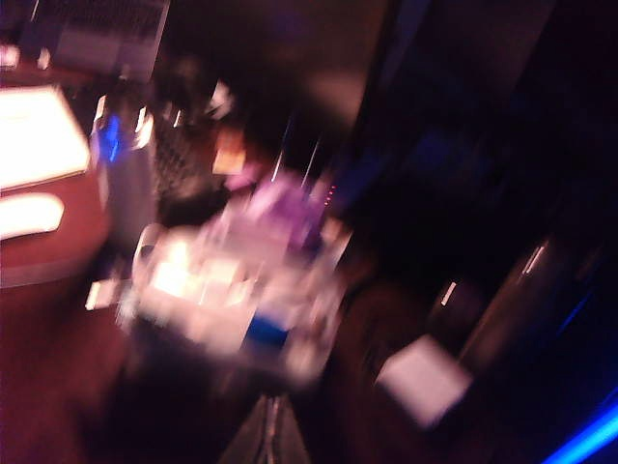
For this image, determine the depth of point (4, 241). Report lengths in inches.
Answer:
approx. 24 in
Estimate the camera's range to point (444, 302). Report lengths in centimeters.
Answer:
approx. 59 cm
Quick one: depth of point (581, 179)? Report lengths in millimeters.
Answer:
approx. 861 mm
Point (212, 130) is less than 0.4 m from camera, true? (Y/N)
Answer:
N
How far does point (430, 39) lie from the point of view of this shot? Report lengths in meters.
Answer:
approx. 1.09 m
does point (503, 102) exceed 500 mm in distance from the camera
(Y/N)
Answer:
Y
